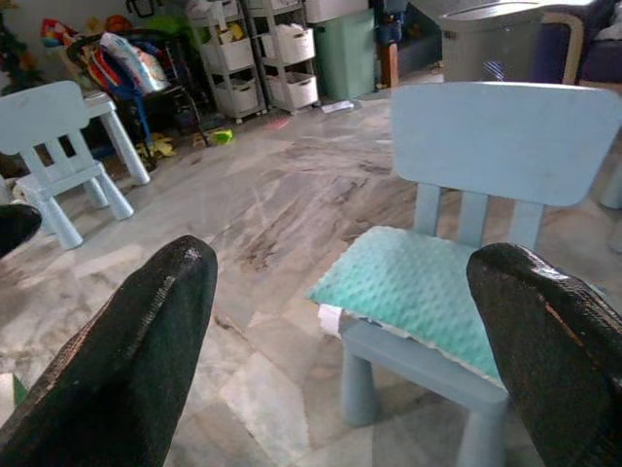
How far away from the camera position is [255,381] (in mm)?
1054

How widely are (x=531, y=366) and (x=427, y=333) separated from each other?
23.33 inches

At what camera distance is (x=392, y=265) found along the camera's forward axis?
2.496 ft

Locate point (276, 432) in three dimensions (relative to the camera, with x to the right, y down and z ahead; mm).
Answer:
(-78, 471, 932)

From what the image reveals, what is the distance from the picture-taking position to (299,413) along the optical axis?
37.72 inches

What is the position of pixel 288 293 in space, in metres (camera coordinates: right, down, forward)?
(-0.071, 0.204, 1.314)

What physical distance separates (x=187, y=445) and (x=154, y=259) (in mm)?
1023

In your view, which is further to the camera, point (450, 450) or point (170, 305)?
point (450, 450)

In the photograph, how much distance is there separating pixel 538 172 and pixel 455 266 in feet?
0.699

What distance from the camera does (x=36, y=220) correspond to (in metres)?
0.250

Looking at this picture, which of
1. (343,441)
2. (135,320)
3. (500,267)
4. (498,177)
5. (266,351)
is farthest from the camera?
(266,351)

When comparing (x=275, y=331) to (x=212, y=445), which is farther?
(x=275, y=331)

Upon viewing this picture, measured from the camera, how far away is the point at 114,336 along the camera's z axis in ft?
0.202

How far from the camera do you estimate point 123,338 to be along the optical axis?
61 mm

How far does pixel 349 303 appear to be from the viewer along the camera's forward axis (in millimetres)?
719

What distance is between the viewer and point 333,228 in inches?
62.21

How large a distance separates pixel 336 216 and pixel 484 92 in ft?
3.266

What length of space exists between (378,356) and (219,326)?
670mm

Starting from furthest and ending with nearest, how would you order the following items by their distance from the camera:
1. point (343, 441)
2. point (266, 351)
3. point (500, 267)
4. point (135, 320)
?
point (266, 351), point (343, 441), point (500, 267), point (135, 320)

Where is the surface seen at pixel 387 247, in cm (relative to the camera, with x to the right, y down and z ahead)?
(15.8, 3.3, 80.9)

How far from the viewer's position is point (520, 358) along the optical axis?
80mm

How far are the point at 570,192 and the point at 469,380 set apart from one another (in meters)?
0.354

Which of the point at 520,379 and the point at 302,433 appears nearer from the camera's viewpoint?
the point at 520,379
